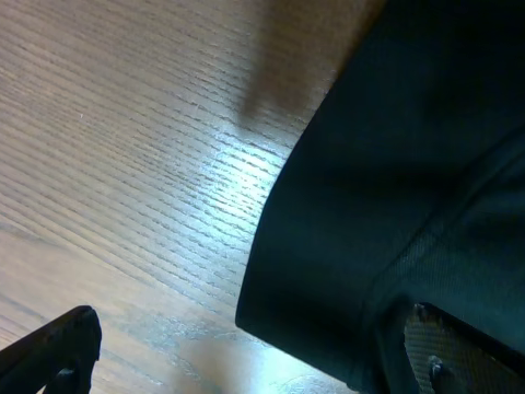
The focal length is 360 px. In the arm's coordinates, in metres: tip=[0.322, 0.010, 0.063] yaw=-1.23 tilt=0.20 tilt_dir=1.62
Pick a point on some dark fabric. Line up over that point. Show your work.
Dark fabric: at (433, 204)
Spot straight below the gripper: (282, 209)
Offset right in the picture ~ 0.063 m
Offset up in the picture ~ 0.010 m
Picture right, in the arm's axes = (cos(yaw), sin(yaw)) = (cos(-1.23), sin(-1.23)) = (0.334, -0.942)
Picture up, in the arm's axes = (-sin(yaw), cos(yaw)) = (0.942, 0.334)
Move = offset right * picture right + offset up * picture up = 0.063 * (0.334, -0.942) + 0.010 * (0.942, 0.334) = (0.030, -0.056) m
Goal = tip + move = (0.322, 0.010) + (0.030, -0.056) = (0.352, -0.046) m
Distance to move = sqrt(0.030**2 + (-0.056)**2) = 0.064 m
Lined up already (within 0.02 m)? 0.064 >= 0.02, so no
